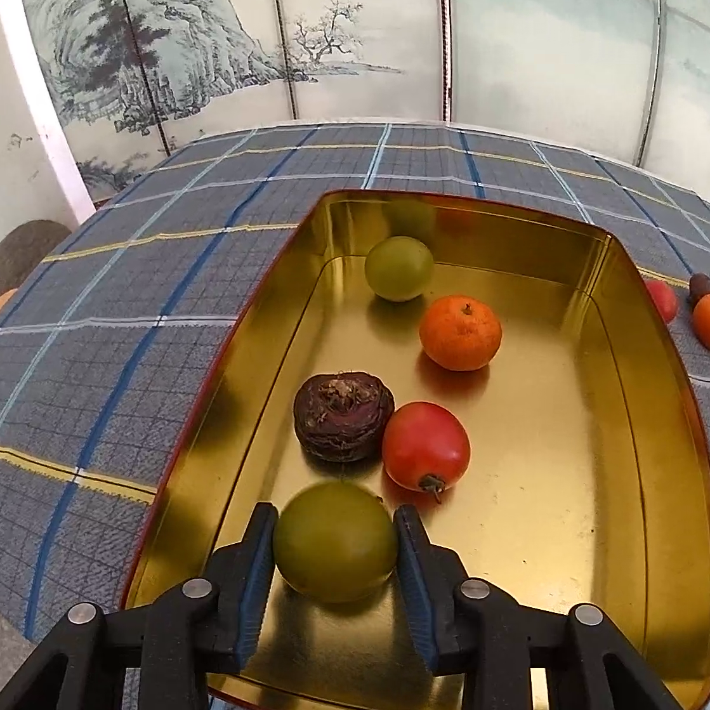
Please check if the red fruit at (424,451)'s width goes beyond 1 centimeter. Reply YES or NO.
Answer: YES
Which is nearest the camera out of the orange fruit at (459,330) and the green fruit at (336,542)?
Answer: the green fruit
